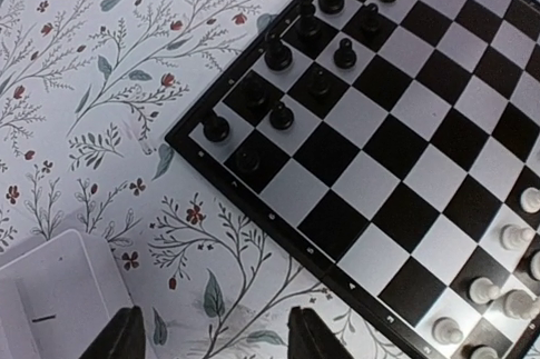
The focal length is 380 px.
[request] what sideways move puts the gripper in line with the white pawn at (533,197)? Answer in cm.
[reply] Estimate: 19.6cm right.
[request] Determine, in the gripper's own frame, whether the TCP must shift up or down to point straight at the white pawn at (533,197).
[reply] Shift down.
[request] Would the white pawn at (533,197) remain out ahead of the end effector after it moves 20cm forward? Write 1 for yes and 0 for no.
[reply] 0
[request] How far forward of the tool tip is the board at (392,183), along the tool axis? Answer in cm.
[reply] Roughly 11.6cm.
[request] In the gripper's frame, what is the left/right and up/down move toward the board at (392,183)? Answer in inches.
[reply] The gripper should go 4.2in right and 1.3in down.
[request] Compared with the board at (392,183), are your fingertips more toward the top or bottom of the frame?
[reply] The fingertips are nearer the bottom of the frame than the board at (392,183).
